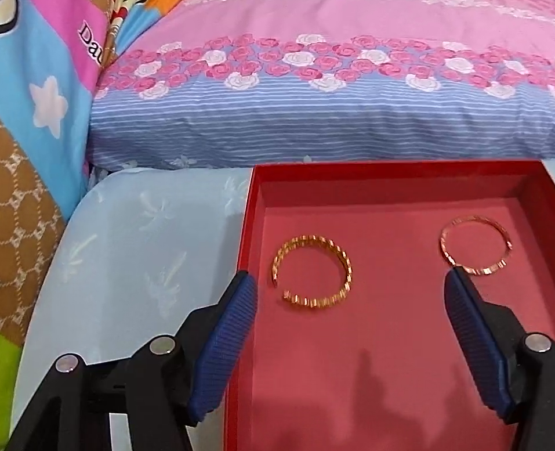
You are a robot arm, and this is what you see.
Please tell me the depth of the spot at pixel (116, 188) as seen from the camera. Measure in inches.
13.5 inches
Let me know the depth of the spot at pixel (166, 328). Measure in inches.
9.8 inches
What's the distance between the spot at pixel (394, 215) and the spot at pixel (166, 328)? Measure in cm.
20.0 centimetres
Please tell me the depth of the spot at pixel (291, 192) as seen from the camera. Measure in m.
0.285 metres
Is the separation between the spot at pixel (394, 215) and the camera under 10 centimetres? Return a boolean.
False
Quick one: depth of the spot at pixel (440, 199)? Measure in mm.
279 millimetres
